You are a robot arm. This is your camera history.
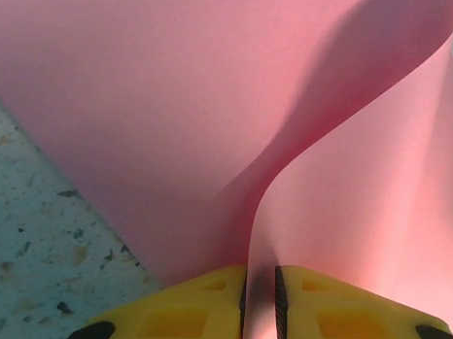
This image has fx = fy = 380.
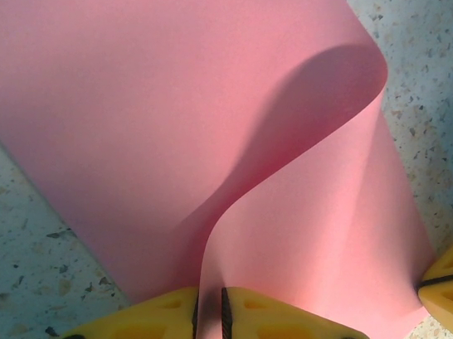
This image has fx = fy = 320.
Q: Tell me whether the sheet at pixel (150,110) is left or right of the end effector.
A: left
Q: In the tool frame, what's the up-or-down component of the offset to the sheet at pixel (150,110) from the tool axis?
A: 0.052 metres up
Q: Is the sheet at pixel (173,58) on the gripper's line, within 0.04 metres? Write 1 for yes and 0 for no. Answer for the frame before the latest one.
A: 0
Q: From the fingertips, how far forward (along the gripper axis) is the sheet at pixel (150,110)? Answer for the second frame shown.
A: roughly 0.013 metres
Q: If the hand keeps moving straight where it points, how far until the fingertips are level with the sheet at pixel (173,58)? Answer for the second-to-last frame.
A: roughly 0.012 metres
